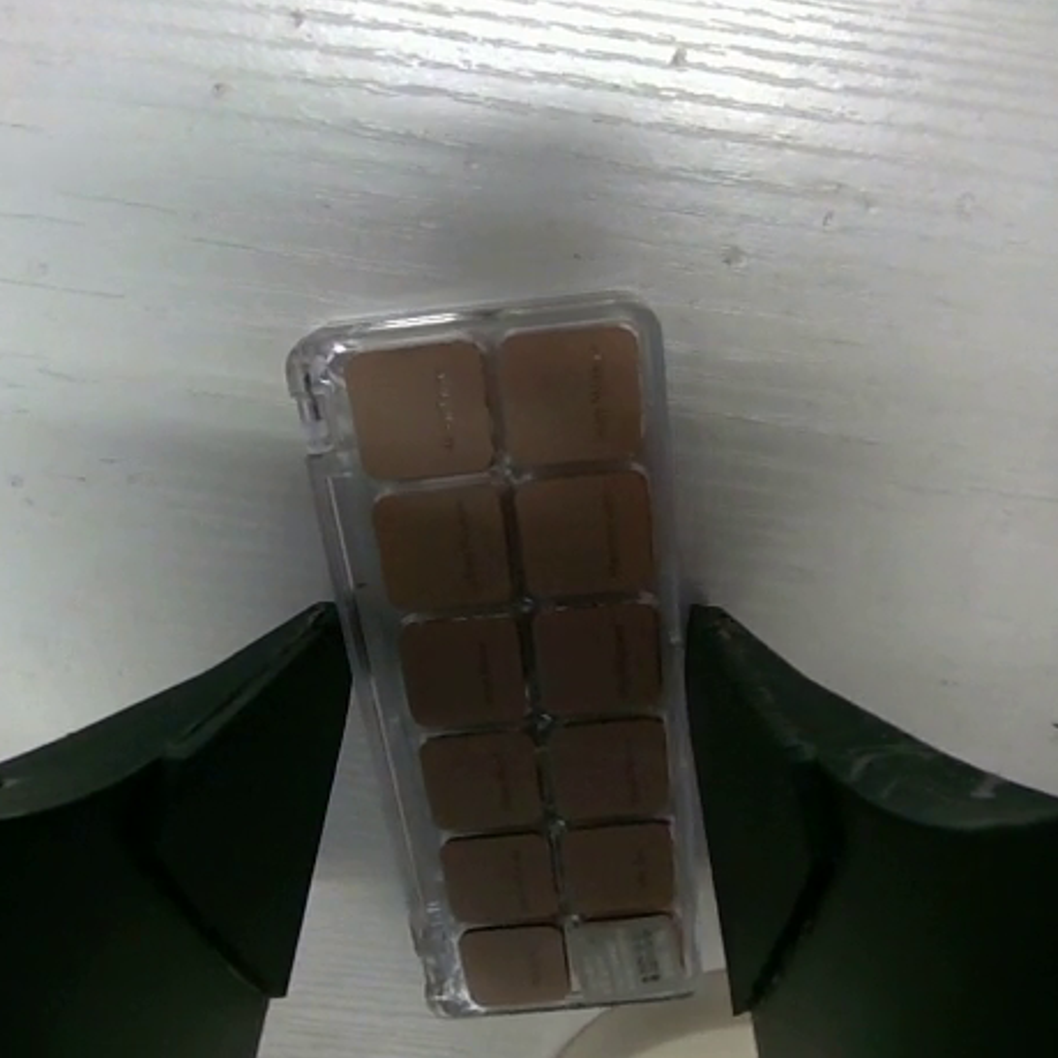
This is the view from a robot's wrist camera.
To grasp the brown palette @ (501, 653), what opening width is needed? I'd say 0.050 meters.
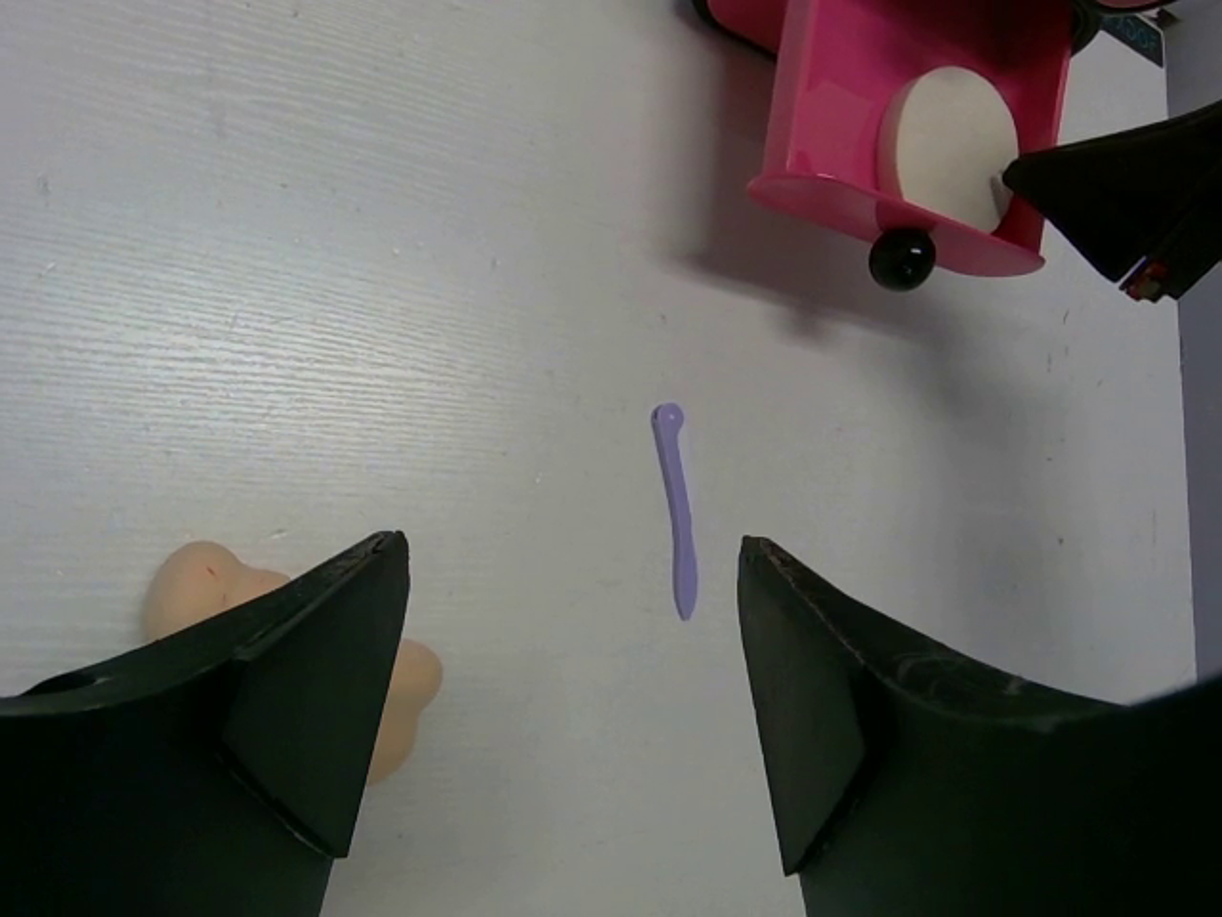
To grasp the black knob @ (902, 258), what opening width is needed? I'd say 0.030 meters.
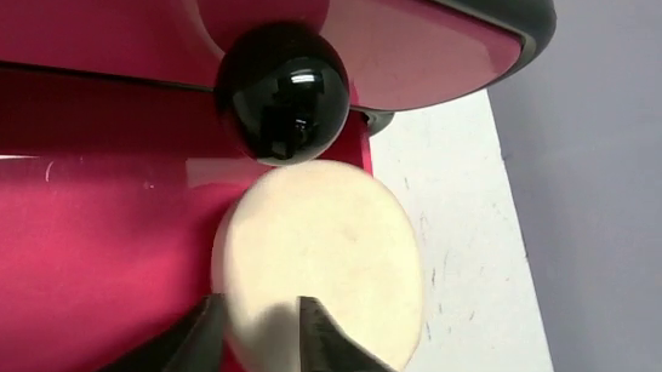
To grasp the shiny black ball knob @ (283, 92), what opening width is needed? I'd say 0.027 meters.
